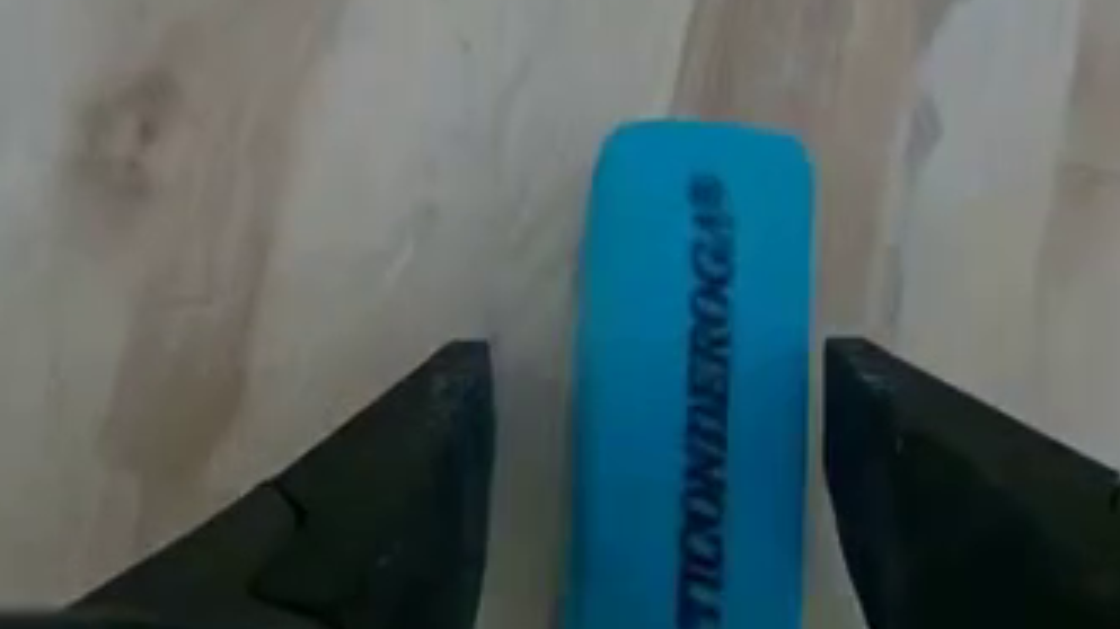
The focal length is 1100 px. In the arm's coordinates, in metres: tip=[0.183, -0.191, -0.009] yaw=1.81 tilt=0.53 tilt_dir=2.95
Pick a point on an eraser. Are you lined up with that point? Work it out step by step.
Eraser: at (698, 224)
Spot straight below the gripper: (648, 380)
Gap right in the image ≈ 0.003 m
Gap up in the image ≈ 0.016 m
Image right, in the arm's axes = (cos(yaw), sin(yaw)) = (cos(1.81), sin(1.81)) = (-0.237, 0.972)
Image up, in the arm's axes = (-sin(yaw), cos(yaw)) = (-0.972, -0.237)
Move = gap right · image right + gap up · image up = 0.003 · (-0.237, 0.972) + 0.016 · (-0.972, -0.237) = (-0.016, -0.001) m
Target = tip + move = (0.183, -0.191) + (-0.016, -0.001) = (0.167, -0.192) m
Distance to move = √((-0.016)² + (-0.001)²) = 0.016 m
Lined up (within 0.02 m)? 0.016 < 0.02, so yes
